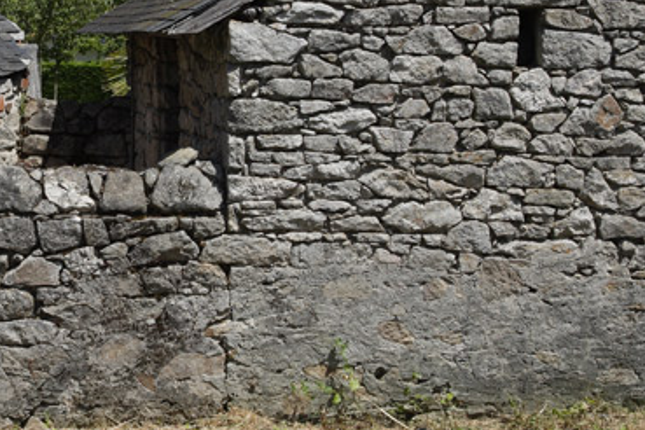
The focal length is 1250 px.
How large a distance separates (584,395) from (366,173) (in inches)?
82.7

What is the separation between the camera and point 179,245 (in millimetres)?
7786

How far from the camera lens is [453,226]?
27.0 feet

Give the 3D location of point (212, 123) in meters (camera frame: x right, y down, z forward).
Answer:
(-0.78, -0.65, 8.83)

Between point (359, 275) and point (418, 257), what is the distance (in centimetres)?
41

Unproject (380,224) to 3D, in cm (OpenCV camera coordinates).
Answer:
(37, 6, 811)

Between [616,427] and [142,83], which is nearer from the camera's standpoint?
[616,427]

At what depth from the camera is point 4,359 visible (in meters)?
7.58

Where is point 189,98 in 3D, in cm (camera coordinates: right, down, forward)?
(-109, -96, 1023)

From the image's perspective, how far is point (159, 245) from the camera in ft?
25.4

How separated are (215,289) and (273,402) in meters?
0.83

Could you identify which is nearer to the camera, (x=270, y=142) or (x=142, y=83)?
(x=270, y=142)

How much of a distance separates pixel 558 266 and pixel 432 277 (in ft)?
2.76

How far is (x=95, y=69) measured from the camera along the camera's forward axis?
25423 millimetres

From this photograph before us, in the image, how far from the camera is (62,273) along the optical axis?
7629mm

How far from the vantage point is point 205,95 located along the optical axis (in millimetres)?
9211

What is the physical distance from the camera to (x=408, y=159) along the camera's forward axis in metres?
8.12

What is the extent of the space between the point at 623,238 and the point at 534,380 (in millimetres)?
1099

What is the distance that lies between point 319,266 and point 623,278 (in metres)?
2.04

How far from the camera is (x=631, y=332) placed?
8536 millimetres
